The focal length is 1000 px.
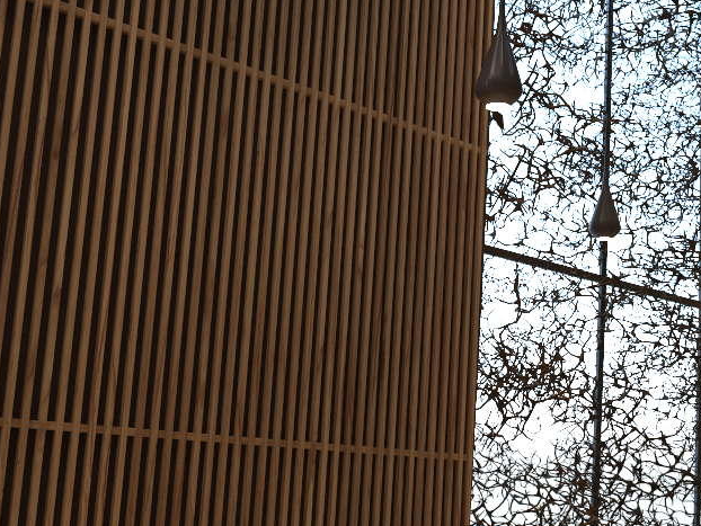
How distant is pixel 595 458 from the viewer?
7.38 metres

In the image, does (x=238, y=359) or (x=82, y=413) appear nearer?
(x=82, y=413)

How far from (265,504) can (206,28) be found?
2.45 meters

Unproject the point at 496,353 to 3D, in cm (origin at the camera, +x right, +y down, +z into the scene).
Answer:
(94, 58, 644)

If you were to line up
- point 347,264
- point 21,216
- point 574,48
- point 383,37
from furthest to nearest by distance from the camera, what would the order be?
point 574,48 > point 383,37 > point 347,264 > point 21,216

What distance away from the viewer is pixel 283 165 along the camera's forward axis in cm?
535

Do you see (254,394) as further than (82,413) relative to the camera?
Yes

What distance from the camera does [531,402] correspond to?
21.1 feet

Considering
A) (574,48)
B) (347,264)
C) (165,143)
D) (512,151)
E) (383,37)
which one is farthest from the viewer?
(574,48)

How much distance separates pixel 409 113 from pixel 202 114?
4.61 feet

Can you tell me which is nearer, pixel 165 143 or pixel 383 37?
pixel 165 143

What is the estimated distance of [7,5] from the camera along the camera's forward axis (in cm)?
453

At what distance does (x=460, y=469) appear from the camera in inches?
233

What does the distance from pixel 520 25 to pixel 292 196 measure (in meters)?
2.95

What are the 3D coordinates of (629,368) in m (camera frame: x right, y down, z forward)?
(2.19, 0.83, 7.85)

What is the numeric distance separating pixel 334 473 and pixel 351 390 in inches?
18.2

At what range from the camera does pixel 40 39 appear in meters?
4.61

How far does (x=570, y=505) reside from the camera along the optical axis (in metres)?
6.61

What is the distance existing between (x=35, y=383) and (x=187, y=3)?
2.07 m

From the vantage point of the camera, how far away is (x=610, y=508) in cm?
751

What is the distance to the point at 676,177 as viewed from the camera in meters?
8.24

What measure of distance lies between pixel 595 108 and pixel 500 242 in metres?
1.62

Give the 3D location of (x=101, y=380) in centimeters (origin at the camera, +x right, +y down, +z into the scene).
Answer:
(-115, 54, 460)
